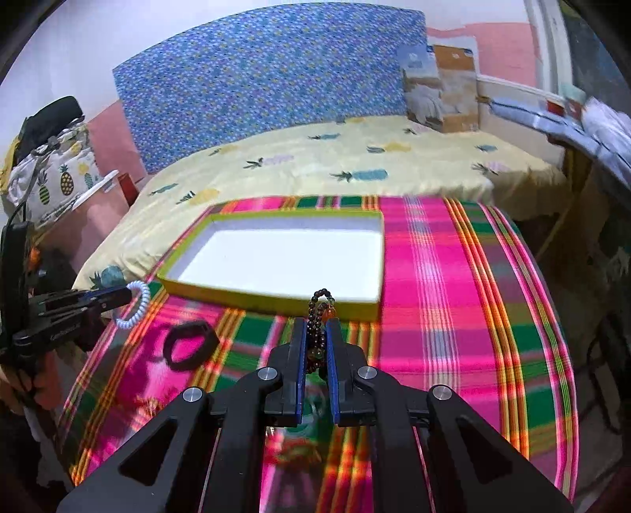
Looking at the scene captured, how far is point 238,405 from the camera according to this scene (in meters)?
0.058

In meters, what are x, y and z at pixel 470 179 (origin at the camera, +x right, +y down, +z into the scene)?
(0.462, -0.253, 0.579)

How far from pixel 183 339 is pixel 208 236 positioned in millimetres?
197

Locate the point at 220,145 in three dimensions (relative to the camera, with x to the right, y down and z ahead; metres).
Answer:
(-0.561, -0.716, 1.249)

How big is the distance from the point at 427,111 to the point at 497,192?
0.833 metres

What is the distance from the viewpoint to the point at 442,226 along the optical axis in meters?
0.313

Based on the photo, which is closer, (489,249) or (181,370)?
(181,370)

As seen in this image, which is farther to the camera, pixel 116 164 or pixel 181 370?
pixel 116 164

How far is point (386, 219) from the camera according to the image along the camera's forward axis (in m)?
0.346

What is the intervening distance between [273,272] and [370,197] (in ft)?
0.720

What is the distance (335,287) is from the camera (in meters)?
0.262

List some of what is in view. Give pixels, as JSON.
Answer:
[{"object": "black hexagonal bangle", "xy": [189, 345]}, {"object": "dark beaded bracelet", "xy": [317, 315]}]

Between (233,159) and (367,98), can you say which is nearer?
(233,159)

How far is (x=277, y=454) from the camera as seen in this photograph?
0.469 feet

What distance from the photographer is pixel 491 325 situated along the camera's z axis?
18.9 cm

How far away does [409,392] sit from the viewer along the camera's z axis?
0.066 m

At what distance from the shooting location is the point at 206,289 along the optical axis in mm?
251
